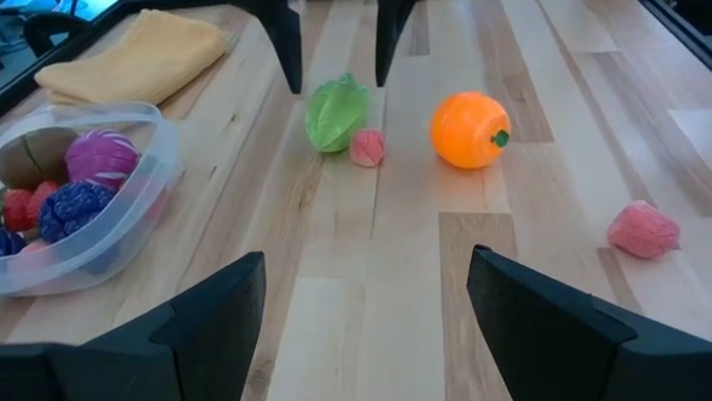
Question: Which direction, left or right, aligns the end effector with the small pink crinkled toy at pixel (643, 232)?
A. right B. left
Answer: A

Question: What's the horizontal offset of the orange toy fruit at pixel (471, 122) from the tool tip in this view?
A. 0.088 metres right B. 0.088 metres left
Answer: A

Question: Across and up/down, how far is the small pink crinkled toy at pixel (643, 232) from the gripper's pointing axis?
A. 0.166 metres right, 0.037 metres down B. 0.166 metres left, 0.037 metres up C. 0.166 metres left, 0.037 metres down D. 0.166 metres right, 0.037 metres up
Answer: A

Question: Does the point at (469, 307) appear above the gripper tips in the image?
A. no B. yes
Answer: A

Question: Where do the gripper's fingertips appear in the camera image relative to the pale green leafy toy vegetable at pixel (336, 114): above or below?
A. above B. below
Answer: B

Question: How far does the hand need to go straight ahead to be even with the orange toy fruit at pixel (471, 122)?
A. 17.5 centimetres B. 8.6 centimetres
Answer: A

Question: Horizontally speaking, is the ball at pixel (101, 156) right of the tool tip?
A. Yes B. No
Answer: B

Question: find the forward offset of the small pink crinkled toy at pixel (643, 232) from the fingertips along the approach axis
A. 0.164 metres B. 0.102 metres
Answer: B

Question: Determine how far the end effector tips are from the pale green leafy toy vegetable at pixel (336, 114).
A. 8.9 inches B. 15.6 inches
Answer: A

